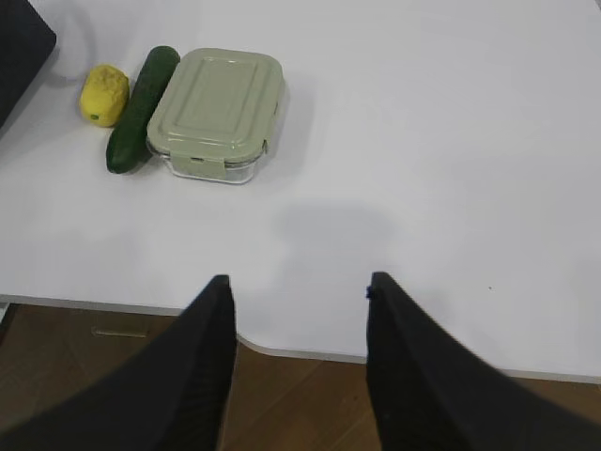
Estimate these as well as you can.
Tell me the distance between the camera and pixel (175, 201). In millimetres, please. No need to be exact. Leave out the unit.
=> 415
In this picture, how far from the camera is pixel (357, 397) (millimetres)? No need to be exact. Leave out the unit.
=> 1113
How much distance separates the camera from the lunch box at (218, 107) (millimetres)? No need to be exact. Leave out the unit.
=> 404
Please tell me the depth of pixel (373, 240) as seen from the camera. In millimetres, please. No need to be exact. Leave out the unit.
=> 394
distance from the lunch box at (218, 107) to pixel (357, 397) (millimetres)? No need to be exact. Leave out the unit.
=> 917
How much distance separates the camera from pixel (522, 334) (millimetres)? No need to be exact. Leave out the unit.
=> 347
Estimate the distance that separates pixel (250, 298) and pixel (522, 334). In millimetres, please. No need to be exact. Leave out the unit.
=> 207
